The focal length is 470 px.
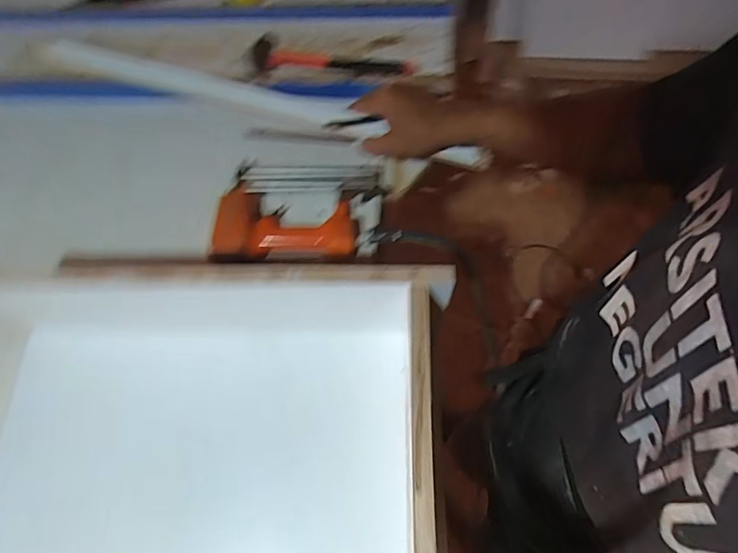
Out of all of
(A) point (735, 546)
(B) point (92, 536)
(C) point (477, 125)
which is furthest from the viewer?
(B) point (92, 536)

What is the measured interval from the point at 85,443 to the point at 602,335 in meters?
0.651

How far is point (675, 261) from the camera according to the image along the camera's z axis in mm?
261

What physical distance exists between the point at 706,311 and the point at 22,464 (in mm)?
755

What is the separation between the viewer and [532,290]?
4.761 feet

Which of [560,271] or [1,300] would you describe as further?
[560,271]

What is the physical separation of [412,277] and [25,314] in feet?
1.542

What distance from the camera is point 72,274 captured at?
475 millimetres

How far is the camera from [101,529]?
0.628 meters

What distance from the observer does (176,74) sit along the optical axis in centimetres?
61.8

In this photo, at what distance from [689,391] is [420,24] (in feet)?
2.493

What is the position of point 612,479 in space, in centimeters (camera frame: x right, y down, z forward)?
(16.5, 13.8, 32.0)

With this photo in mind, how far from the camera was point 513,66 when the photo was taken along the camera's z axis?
5.444 feet

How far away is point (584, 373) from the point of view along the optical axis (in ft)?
1.179

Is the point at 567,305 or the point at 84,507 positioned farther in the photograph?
the point at 567,305

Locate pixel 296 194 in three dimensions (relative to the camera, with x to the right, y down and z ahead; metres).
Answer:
(-0.105, -0.119, 0.680)

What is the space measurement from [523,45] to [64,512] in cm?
182.8

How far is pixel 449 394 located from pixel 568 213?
27.88 inches

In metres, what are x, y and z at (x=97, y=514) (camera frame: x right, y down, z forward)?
(-0.378, 0.332, 0.628)

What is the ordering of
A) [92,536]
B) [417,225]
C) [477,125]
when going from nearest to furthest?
1. [477,125]
2. [92,536]
3. [417,225]

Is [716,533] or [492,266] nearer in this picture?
[716,533]

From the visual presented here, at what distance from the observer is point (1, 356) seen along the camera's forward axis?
0.563 metres

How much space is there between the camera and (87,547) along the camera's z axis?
2.032 feet
